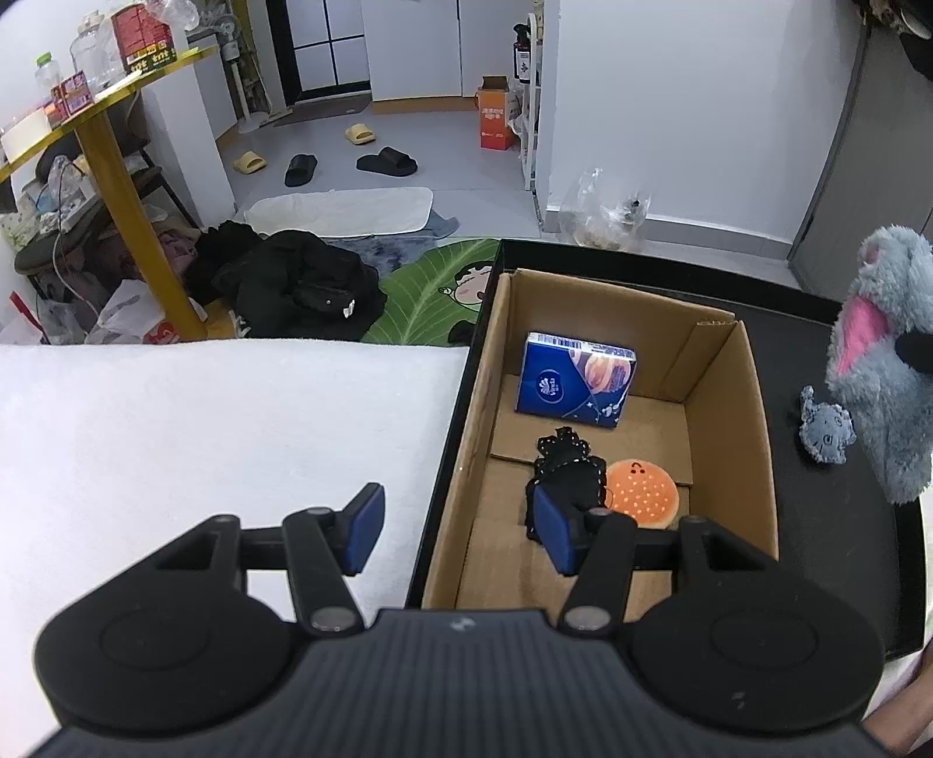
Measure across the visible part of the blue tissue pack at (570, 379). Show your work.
True size: about 7.0 cm
Endpoints: (521, 371), (628, 389)
Size in the image = sqrt((628 - 521)^2 + (389 - 371)^2) = 109 px
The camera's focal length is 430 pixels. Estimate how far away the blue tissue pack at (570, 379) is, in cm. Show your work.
Distance from the camera = focal length * true size / size in the image = 430 * 7.0 / 109 = 27.6 cm
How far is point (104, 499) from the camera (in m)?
0.263
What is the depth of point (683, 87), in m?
0.796
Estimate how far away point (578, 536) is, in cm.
9.6
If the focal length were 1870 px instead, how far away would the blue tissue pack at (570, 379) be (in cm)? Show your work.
Distance from the camera = focal length * true size / size in the image = 1870 * 7.0 / 109 = 120.1 cm
